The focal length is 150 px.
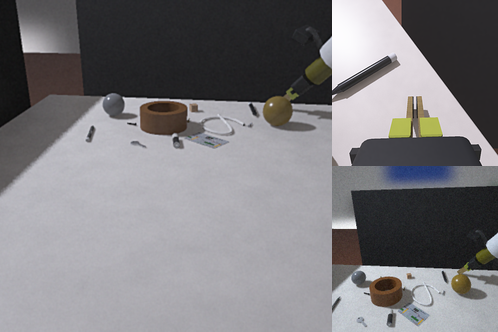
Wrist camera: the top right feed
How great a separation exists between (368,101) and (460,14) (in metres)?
0.510

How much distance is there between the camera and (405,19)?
97.2 cm

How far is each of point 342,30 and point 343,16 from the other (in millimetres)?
28

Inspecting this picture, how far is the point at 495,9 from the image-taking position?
1.395ft

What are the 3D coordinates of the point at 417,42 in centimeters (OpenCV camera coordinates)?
(1.5, -27.1, 98.5)

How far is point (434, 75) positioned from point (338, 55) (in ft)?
0.456

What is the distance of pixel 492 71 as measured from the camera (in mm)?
544

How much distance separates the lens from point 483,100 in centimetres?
66.4

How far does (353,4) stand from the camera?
0.824 ft

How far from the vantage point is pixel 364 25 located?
0.234 metres

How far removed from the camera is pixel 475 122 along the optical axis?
2.695ft

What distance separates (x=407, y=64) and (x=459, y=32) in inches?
18.35

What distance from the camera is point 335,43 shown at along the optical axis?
0.711ft

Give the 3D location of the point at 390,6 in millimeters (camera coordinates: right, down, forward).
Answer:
(-201, -620, 1195)

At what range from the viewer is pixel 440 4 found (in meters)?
0.615

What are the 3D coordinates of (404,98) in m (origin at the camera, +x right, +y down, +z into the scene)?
(-0.013, 0.020, 0.191)

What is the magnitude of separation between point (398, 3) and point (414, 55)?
117.8 centimetres
